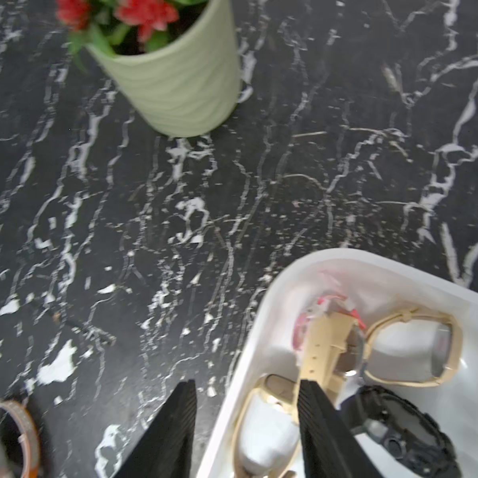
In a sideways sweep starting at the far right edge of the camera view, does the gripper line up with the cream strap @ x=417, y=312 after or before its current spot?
before
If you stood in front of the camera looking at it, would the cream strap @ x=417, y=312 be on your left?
yes
